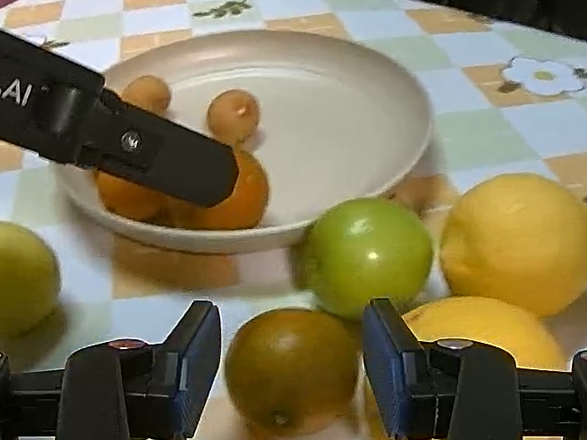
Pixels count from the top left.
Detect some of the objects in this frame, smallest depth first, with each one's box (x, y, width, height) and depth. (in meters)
small brown round fruit: [224, 307, 135, 130]; 0.192 m
green apple: [302, 198, 131, 122]; 0.232 m
small brown round fruit: [94, 171, 72, 51]; 0.284 m
small brown round fruit: [206, 89, 54, 57]; 0.333 m
white bowl: [57, 29, 376, 225]; 0.361 m
small brown round fruit: [119, 75, 53, 40]; 0.362 m

